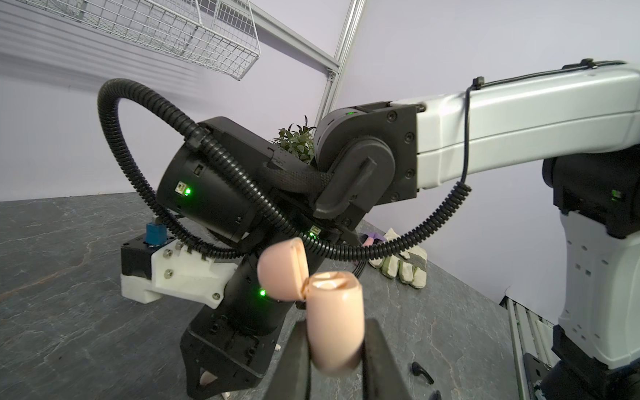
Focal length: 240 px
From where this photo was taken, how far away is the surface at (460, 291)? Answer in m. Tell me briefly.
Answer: I'd say 0.579 m.
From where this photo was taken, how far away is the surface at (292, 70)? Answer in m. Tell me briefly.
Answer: I'd say 0.715 m.
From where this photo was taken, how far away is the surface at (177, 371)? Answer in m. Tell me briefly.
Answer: I'd say 0.252 m.
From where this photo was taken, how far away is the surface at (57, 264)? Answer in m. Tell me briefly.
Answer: I'd say 0.312 m.
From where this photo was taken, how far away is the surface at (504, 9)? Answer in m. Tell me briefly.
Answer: I'd say 0.588 m.
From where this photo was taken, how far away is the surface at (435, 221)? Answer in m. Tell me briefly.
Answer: I'd say 0.163 m.
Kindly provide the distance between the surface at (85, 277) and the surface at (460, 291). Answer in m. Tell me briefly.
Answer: Around 0.690 m, point to point.
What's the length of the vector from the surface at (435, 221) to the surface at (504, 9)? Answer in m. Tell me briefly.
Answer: Somewhere around 0.736 m.
